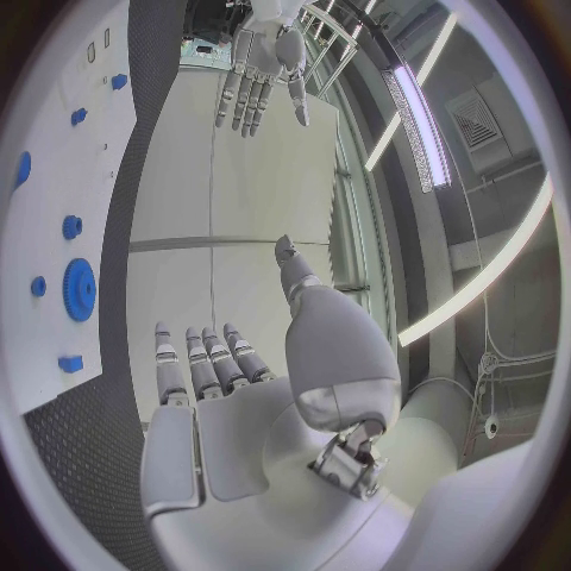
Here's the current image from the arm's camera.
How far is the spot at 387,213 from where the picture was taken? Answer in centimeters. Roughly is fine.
159
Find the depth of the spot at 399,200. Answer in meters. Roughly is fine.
1.58
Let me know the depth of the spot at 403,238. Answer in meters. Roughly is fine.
1.60
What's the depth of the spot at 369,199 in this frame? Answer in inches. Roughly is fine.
66
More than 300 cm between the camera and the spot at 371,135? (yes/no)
No
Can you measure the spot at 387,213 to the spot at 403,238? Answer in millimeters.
330
